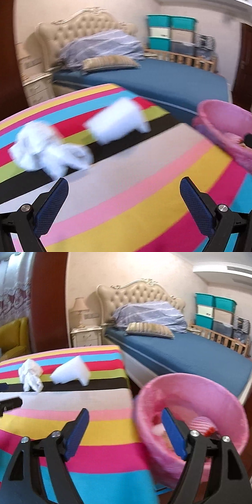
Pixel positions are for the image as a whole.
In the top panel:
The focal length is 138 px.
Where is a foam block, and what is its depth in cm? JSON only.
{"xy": [118, 123], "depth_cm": 20.6}
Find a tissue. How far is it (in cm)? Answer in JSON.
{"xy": [49, 150], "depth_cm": 16.2}
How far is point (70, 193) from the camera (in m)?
0.158
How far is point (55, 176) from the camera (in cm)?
16.6
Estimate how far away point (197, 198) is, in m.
0.077
